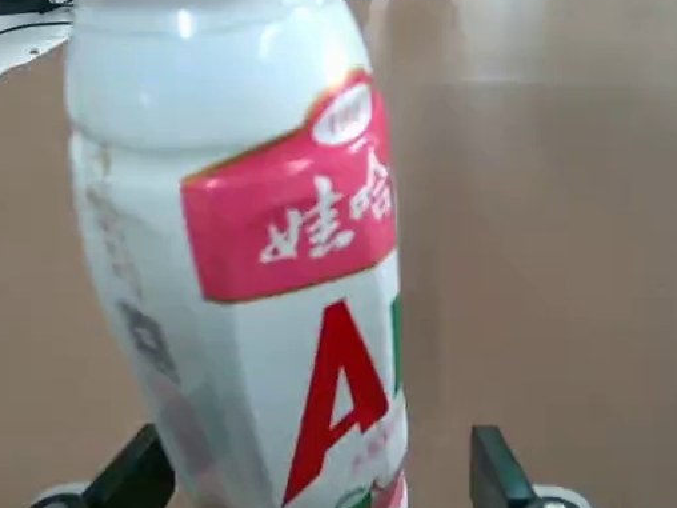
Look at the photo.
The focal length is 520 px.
Point to a drink bottle, then give the depth in inches. Write "null" for anything that's not in the picture. Answer: (244, 271), 3 inches
